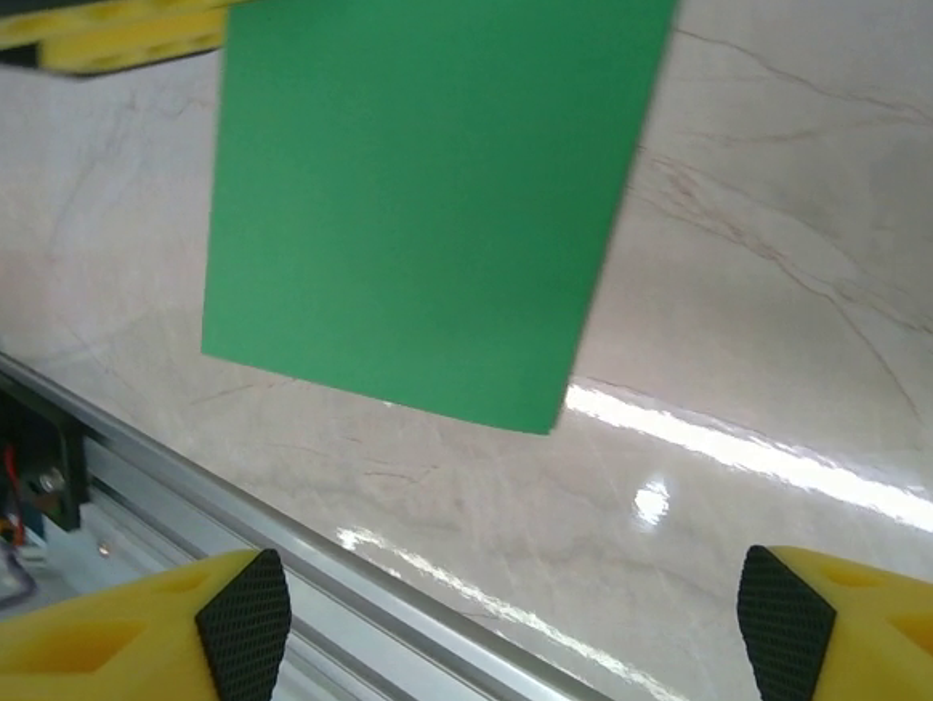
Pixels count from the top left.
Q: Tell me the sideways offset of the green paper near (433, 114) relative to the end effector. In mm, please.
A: 17 millimeters to the left
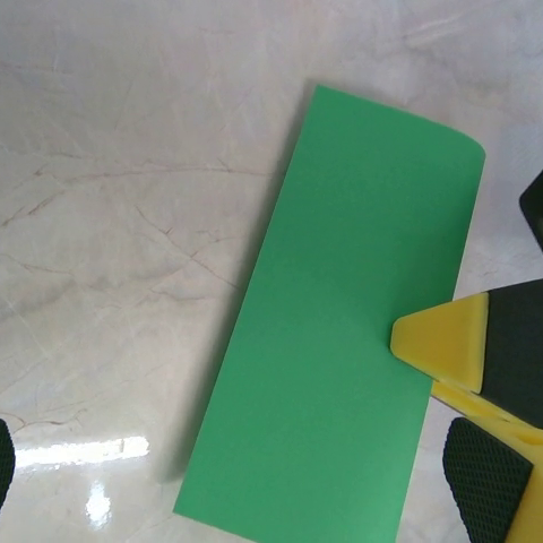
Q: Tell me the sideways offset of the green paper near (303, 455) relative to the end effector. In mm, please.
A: 31 millimeters to the right
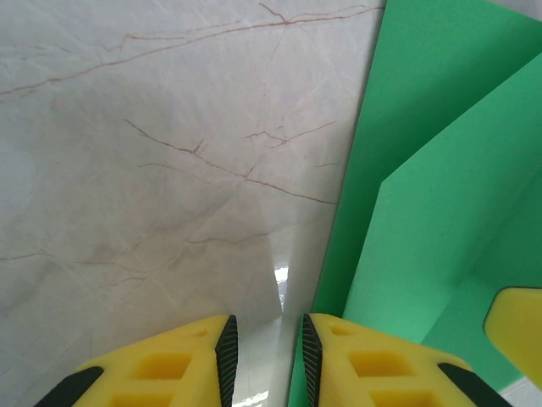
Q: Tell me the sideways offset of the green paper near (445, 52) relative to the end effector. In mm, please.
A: 50 millimeters to the right
